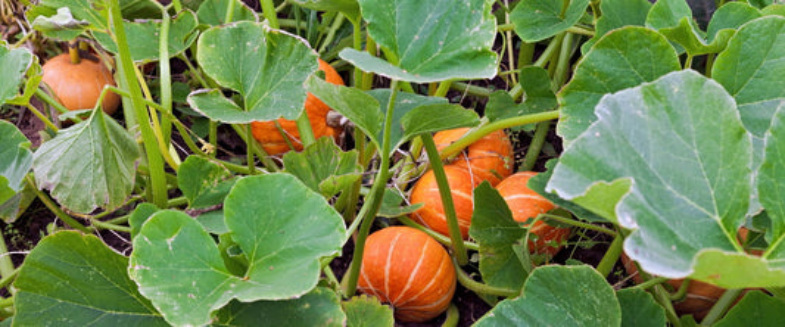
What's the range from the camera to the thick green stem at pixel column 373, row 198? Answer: 1.78 m.
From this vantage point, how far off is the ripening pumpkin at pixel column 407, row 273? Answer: 2.04 m.
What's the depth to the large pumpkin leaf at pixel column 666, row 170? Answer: 1.38 m.
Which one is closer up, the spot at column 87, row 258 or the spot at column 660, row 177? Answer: The spot at column 660, row 177.
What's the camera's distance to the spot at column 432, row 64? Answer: 1.62 m.
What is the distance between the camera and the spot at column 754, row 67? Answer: 1.60 m.
